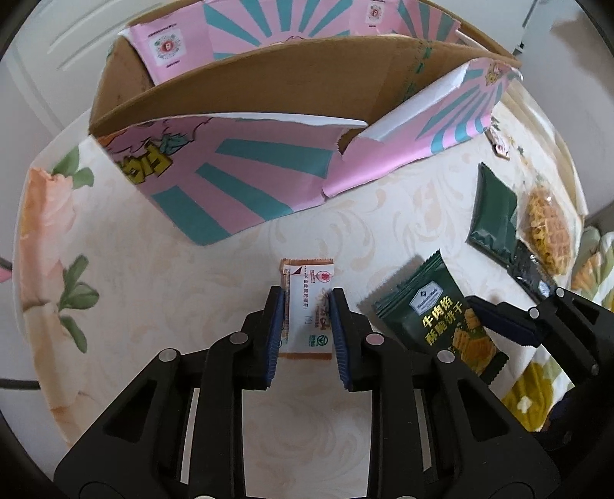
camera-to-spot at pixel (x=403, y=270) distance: 136 millimeters.
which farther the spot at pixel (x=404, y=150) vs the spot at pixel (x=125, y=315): The spot at pixel (x=404, y=150).
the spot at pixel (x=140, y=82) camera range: 92 millimeters.
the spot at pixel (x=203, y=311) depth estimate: 121 millimeters.
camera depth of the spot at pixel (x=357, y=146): 112 millimeters.
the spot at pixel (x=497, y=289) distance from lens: 132 millimeters.
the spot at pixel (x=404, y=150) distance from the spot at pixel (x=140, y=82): 180 millimeters.
